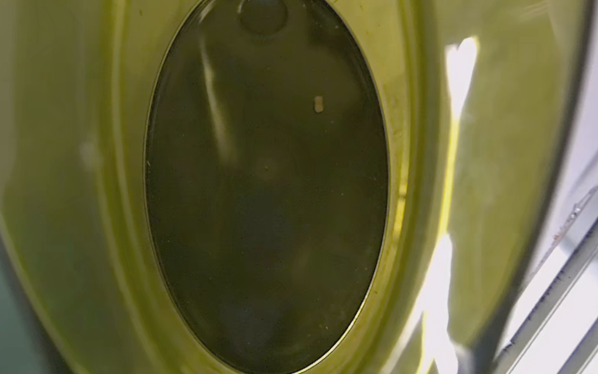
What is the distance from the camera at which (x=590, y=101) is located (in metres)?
0.222

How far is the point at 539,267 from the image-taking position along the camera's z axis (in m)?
0.222

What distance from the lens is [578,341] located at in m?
0.227

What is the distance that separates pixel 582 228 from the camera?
0.224 m

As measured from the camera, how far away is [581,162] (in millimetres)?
223

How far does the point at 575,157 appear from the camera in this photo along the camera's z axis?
22.3 cm

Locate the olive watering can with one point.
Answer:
(263, 163)

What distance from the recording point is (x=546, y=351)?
0.737ft

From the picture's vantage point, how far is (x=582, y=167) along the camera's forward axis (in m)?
0.223
